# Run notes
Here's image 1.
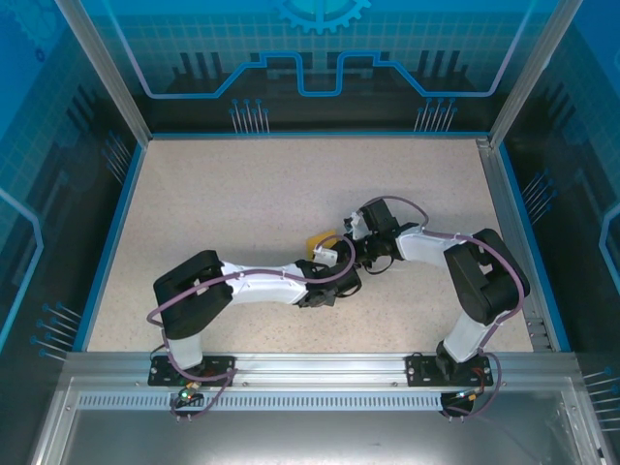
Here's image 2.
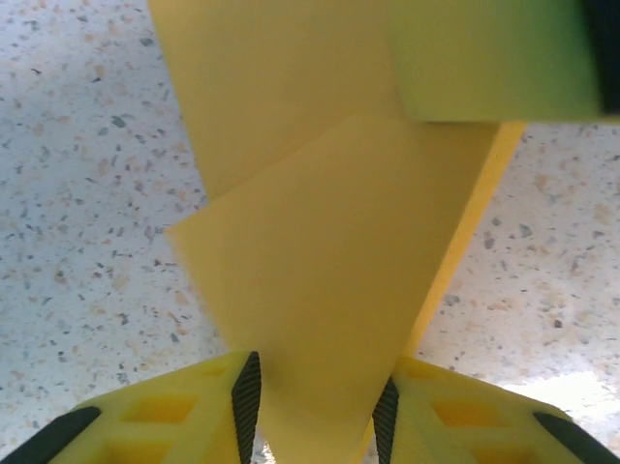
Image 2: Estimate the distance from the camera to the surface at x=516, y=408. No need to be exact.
6 cm

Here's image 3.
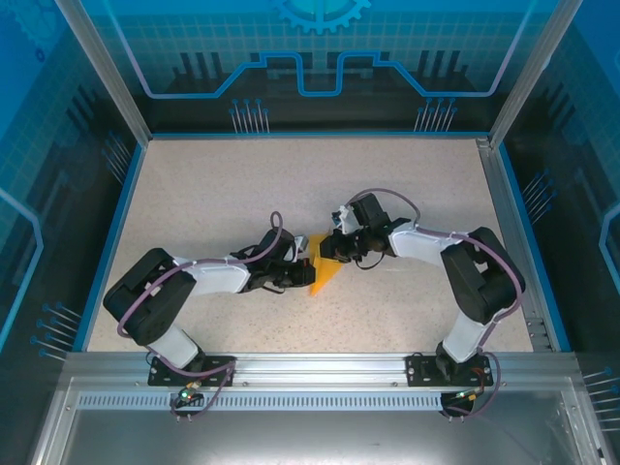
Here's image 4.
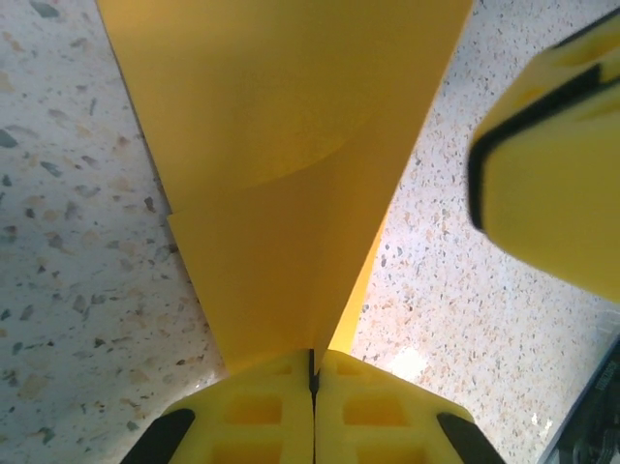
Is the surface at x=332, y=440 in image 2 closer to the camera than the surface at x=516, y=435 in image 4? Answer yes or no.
yes

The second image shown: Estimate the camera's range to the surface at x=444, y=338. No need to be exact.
10 cm

